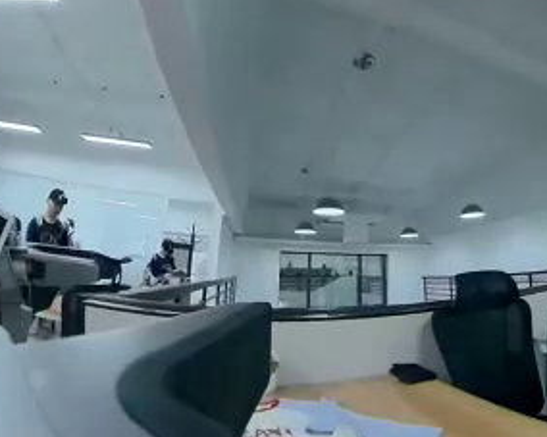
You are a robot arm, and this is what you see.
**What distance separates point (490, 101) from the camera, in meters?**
2.947 m

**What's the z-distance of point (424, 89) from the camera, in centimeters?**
307.0 cm

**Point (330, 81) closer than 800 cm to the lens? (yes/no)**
yes

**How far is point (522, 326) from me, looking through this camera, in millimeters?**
959 mm

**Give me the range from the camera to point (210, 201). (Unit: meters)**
5.650 m

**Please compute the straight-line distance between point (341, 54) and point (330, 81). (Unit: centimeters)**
47.1 cm

